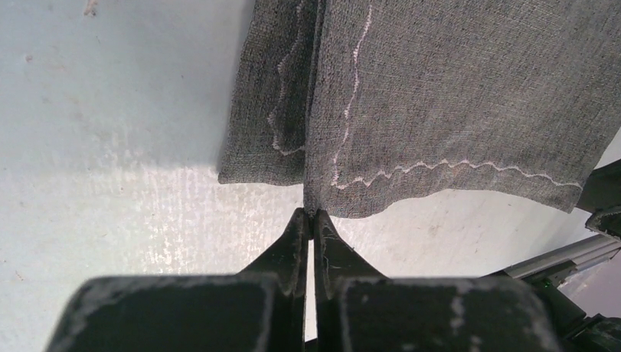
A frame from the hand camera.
If you measured from the camera, would the point at (44, 192) or the point at (462, 16) be closer? The point at (44, 192)
How much is the distance from the point at (4, 180) to the point at (524, 155)? Approximately 27.9 cm
What's the distance to the point at (4, 180) from the camera position? Approximately 11.4 cm
